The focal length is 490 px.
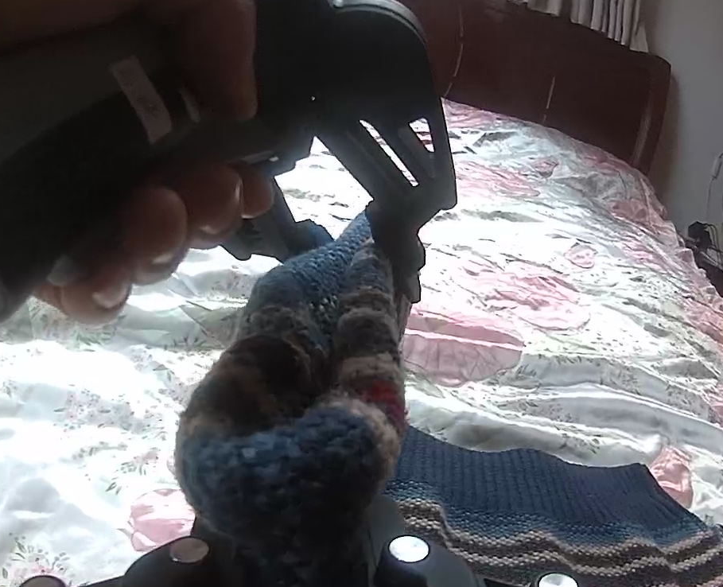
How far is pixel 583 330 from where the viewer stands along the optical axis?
60.1 cm

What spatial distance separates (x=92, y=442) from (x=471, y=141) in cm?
116.8

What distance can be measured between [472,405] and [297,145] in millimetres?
344

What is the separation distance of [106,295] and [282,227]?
0.142 meters

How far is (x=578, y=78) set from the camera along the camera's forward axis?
1.481 metres

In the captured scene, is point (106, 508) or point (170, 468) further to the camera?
point (170, 468)

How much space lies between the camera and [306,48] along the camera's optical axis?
0.449ft

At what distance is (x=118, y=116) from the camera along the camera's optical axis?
8.1 cm

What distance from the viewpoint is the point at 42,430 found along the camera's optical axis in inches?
11.30

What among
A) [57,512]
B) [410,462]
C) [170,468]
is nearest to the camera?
[57,512]

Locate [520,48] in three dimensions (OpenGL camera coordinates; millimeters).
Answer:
(569, 846, -1478)

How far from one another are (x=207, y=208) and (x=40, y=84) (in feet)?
0.157

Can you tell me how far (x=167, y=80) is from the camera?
0.316ft

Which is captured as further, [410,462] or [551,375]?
[551,375]

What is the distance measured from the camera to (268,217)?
0.219m

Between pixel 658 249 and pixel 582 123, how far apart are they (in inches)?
27.90

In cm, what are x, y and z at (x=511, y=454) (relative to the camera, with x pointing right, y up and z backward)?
(12.9, -13.2, -38.3)

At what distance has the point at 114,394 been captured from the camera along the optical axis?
0.347m

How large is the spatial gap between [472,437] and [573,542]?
13.5cm

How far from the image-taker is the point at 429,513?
0.991 ft

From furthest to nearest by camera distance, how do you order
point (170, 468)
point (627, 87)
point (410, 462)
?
point (627, 87) → point (410, 462) → point (170, 468)

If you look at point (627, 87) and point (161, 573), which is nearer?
point (161, 573)

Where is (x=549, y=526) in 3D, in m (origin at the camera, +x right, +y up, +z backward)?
(0.143, -0.165, -0.311)
